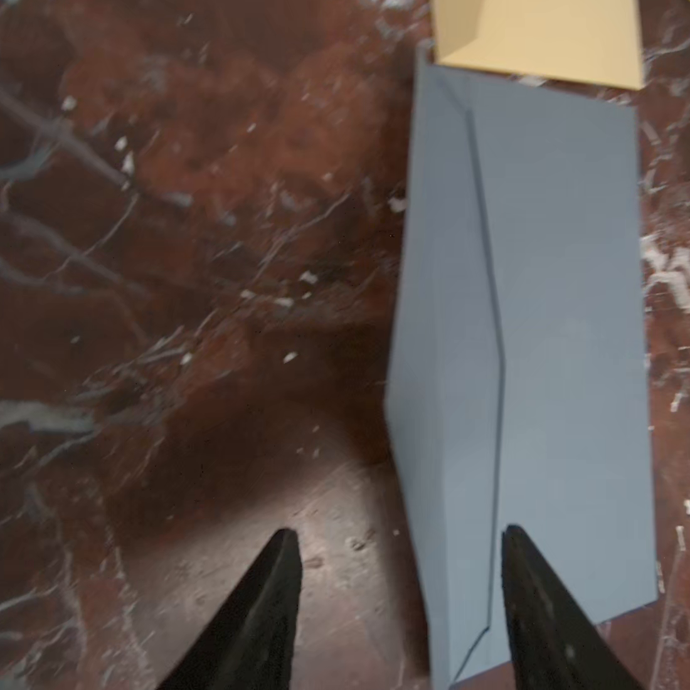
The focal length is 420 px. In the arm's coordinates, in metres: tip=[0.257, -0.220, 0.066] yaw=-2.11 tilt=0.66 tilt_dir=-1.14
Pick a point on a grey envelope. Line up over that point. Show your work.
Grey envelope: at (515, 398)
Where the gripper would land: (338, 477)
Error right in the image ≈ 0.074 m
Error up in the image ≈ 0.021 m
Image right, in the arm's axes = (cos(yaw), sin(yaw)) = (cos(-2.11), sin(-2.11)) = (-0.513, -0.858)
Image up, in the arm's axes = (-sin(yaw), cos(yaw)) = (0.858, -0.513)
Move = error right × image right + error up × image up = 0.074 × (-0.513, -0.858) + 0.021 × (0.858, -0.513) = (-0.020, -0.074) m
Target = tip + move = (0.257, -0.220) + (-0.020, -0.074) = (0.237, -0.294) m
Length of the move = √((-0.020)² + (-0.074)²) = 0.077 m
Already lined up (within 0.02 m)? 0.077 ≥ 0.02, so no
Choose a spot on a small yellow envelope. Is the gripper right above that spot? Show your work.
Small yellow envelope: at (532, 4)
Where the gripper would land: (338, 477)
Error right in the image ≈ 0.083 m
Error up in the image ≈ 0.179 m
Image right, in the arm's axes = (cos(yaw), sin(yaw)) = (cos(-2.11), sin(-2.11)) = (-0.513, -0.858)
Image up, in the arm's axes = (-sin(yaw), cos(yaw)) = (0.858, -0.513)
Move = error right × image right + error up × image up = 0.083 × (-0.513, -0.858) + 0.179 × (0.858, -0.513) = (0.111, -0.163) m
Target = tip + move = (0.257, -0.220) + (0.111, -0.163) = (0.368, -0.383) m
Length of the move = √(0.111² + (-0.163)²) = 0.197 m
Lined up (within 0.02 m)? 0.197 ≥ 0.02, so no
